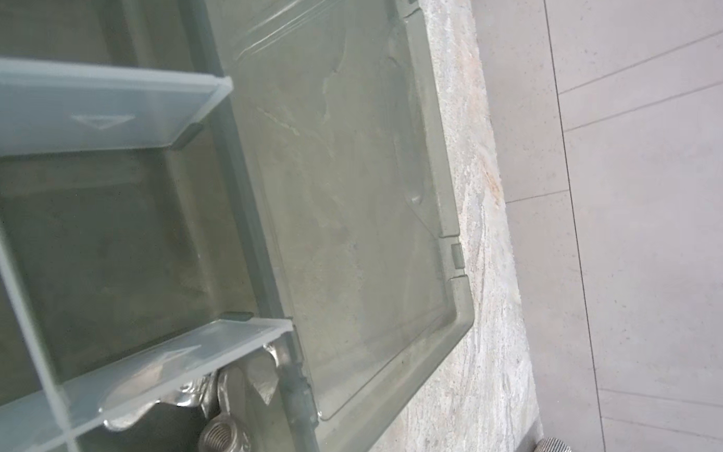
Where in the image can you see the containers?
(63, 106)

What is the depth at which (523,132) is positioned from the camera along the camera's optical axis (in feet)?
1.482

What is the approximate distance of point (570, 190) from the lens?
434mm

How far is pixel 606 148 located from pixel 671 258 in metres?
0.125

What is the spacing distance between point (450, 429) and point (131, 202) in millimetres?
268

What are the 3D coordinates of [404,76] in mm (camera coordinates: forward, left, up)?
(276, -29, 100)

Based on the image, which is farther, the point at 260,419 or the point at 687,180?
the point at 687,180

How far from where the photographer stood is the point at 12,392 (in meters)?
0.093

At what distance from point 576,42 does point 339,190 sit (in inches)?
13.41

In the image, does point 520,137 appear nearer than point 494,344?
No

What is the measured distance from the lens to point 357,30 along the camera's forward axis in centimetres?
24.4

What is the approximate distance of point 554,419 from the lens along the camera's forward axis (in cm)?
48.6

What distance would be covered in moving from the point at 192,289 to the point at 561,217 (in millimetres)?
432

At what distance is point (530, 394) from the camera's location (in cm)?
39.7

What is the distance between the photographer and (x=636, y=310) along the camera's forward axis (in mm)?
414

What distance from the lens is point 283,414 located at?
13.9cm

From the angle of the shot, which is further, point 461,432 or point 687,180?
point 687,180

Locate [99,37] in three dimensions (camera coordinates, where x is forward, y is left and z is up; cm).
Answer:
(13.2, 9.9, 6.5)
